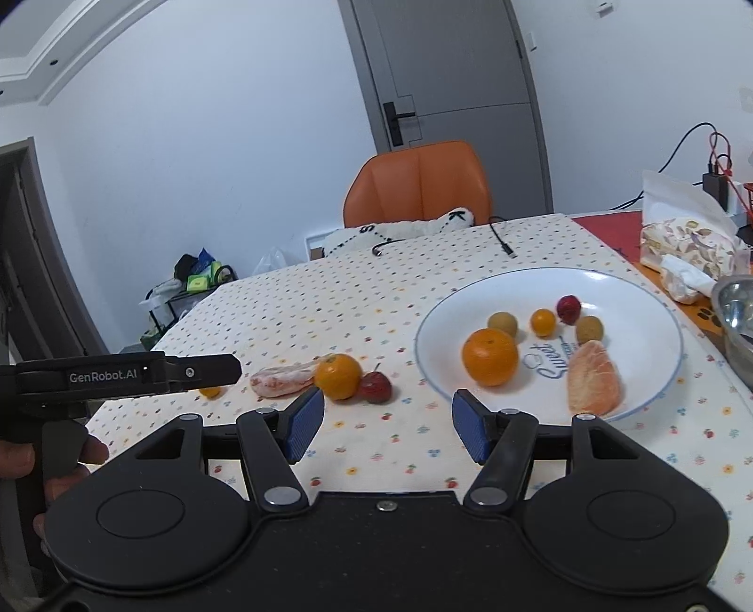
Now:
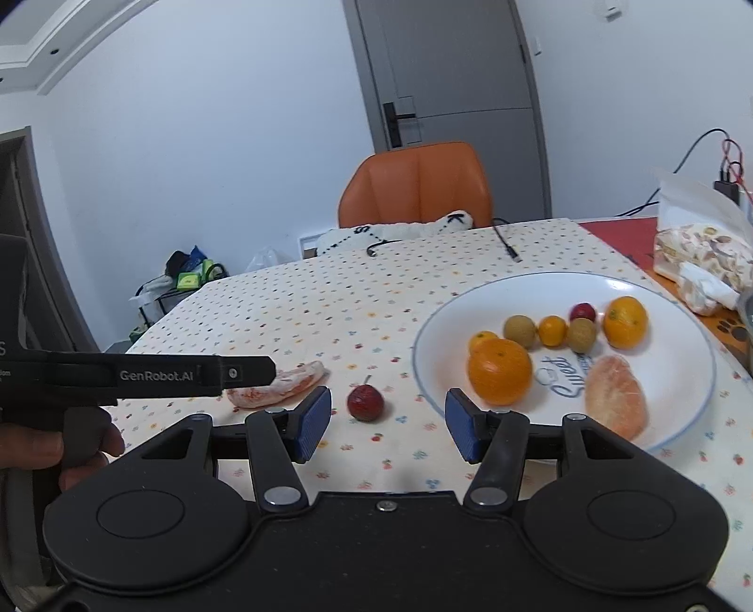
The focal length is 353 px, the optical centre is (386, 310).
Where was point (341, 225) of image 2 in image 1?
[347, 224]
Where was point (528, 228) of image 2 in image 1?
[524, 224]
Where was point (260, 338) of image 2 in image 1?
[277, 335]
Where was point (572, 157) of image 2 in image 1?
[570, 150]
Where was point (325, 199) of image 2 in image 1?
[330, 199]
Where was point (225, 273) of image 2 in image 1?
[233, 274]
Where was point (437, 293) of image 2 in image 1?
[438, 289]
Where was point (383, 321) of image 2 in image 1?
[389, 316]
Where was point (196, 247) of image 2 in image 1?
[203, 250]
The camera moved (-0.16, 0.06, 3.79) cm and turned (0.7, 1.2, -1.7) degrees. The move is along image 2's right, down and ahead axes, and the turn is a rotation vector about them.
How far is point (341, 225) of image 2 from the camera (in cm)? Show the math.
Match in image 1: (347, 224)
Lens distortion: small
With the camera's turn undone = (347, 224) rotated by (-0.7, -1.2, 1.7) degrees = (342, 227)
Parallax in y = 227 − 225 = 2 px, too small to triangulate
Estimated depth ≈ 105.9 cm
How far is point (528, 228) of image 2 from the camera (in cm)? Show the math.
Match in image 1: (524, 224)
Lens distortion: too large to triangulate
Estimated depth ≈ 54.6 cm
